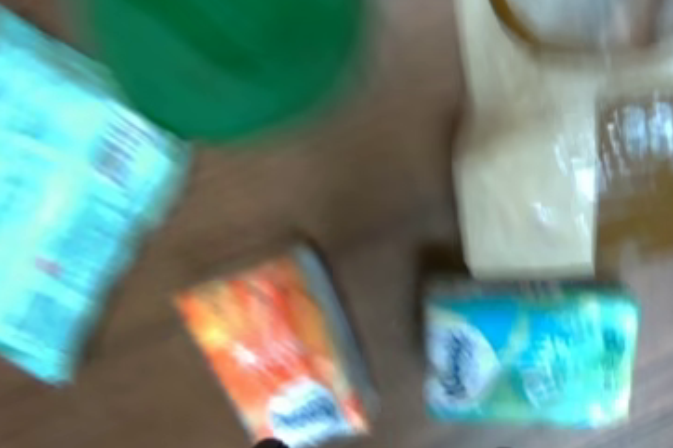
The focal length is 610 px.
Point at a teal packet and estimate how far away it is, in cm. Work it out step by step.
Location: (530, 341)
Edges: (426, 346), (632, 358)
Size in pixels = sqrt((632 - 426)**2 + (358 - 346)**2) = 206 px
True size ~ 7.3 cm
Distance = focal length * true size / size in pixels = 610 * 7.3 / 206 = 21.6 cm
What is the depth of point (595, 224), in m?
0.199
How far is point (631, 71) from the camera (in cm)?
17.6
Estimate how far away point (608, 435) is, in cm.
25.6
